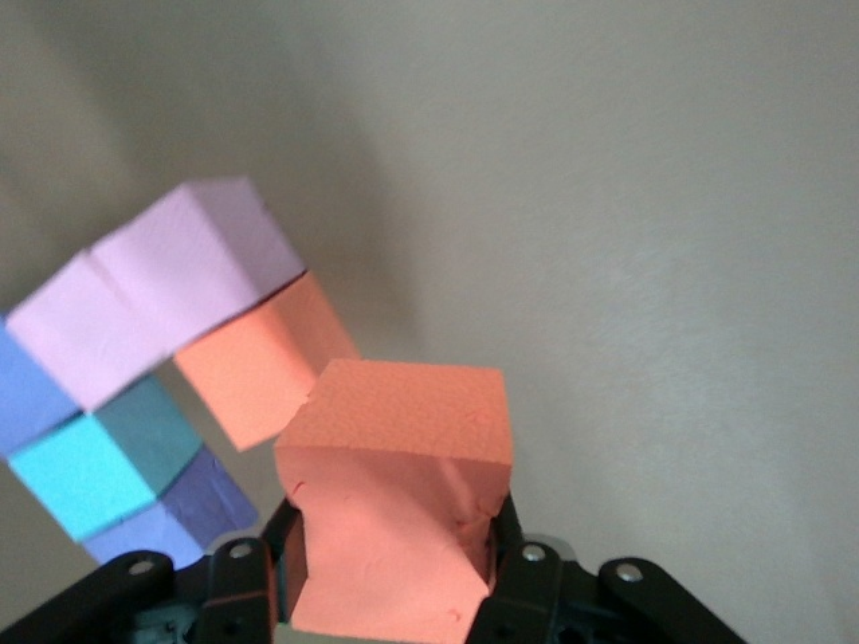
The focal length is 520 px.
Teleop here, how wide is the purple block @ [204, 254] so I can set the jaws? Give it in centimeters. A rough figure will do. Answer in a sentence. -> The physical width of the purple block @ [204, 254] comes out to 8 cm.
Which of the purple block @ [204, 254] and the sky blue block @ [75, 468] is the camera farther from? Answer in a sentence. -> When the purple block @ [204, 254] and the sky blue block @ [75, 468] are compared by camera distance, the farther is the sky blue block.
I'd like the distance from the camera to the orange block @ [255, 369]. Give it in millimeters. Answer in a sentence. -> From the viewpoint of this photo, the orange block @ [255, 369] is 252 mm away.
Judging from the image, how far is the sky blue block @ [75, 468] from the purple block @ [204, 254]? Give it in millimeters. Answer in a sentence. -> Between the sky blue block @ [75, 468] and the purple block @ [204, 254], the distance is 156 mm.
